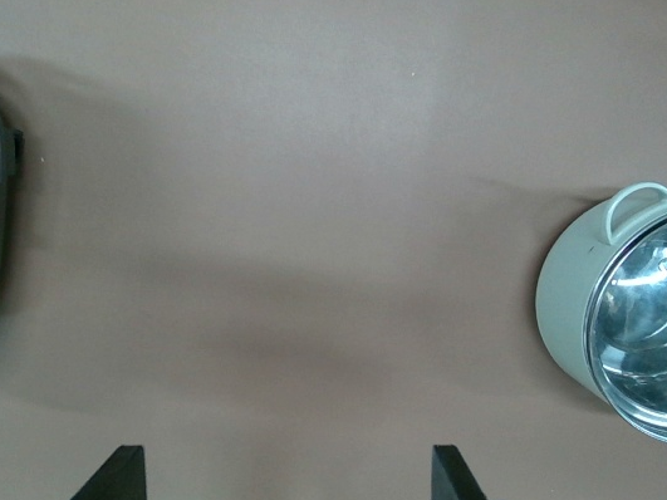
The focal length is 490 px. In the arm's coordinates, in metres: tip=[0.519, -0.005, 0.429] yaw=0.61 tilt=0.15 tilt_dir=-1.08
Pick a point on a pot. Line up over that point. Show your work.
Pot: at (568, 305)
Where the gripper would land: (318, 238)
Offset right in the picture ≈ 0.261 m
Offset up in the picture ≈ -0.061 m
Picture right, in the arm's axes = (cos(yaw), sin(yaw)) = (cos(0.61), sin(0.61)) = (0.820, 0.573)
Picture up, in the arm's axes = (-sin(yaw), cos(yaw)) = (-0.573, 0.820)
Move = offset right × picture right + offset up × picture up = 0.261 × (0.820, 0.573) + (-0.061) × (-0.573, 0.820) = (0.249, 0.100) m
New position = tip + move = (0.519, -0.005) + (0.249, 0.100) = (0.768, 0.095) m
Length of the move = √(0.249² + 0.100²) = 0.268 m
Lined up before the move (within 0.02 m)? 0.268 ≥ 0.02, so no
